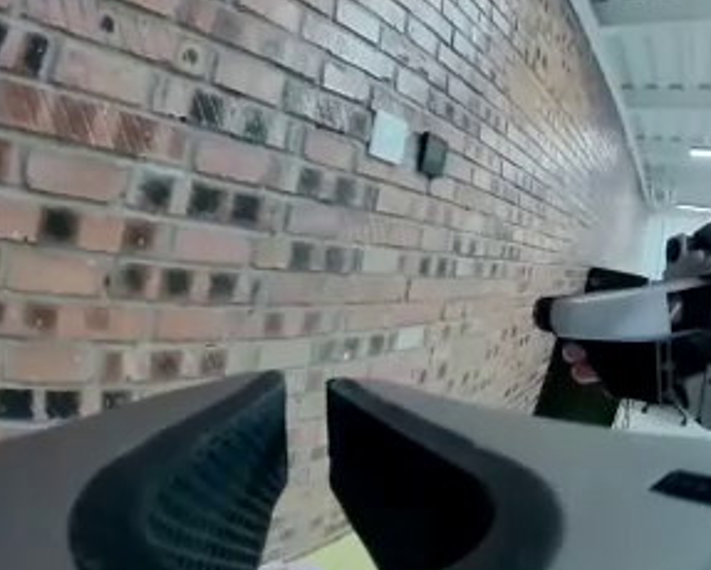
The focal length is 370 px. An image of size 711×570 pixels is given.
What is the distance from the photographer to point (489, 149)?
1.036m

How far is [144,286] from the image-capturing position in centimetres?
46.5

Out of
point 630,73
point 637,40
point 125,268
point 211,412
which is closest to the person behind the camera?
point 211,412

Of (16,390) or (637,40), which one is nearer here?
(16,390)

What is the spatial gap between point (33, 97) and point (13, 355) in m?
0.321

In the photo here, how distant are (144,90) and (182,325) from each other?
0.338 meters

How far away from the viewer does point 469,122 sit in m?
0.923

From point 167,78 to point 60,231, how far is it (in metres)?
0.240

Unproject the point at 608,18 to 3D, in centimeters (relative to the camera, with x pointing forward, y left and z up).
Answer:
(186.8, -178.3, 164.7)

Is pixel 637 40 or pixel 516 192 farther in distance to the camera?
pixel 637 40

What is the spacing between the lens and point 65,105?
1.042ft

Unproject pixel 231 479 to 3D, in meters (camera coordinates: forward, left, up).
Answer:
(0.091, 0.030, -0.051)

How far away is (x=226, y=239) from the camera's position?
532 mm

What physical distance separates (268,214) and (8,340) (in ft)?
1.335

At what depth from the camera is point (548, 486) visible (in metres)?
0.065

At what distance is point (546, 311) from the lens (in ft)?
0.816

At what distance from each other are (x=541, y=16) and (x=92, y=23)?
61.58 inches

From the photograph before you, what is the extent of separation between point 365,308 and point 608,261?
3.378 metres

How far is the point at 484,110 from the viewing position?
965 millimetres

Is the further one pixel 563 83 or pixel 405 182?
pixel 563 83

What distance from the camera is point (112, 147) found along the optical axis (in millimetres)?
375

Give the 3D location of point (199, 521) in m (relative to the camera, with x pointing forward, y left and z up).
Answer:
(0.079, 0.033, -0.056)

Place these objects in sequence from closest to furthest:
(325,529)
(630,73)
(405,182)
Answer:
(405,182) → (325,529) → (630,73)
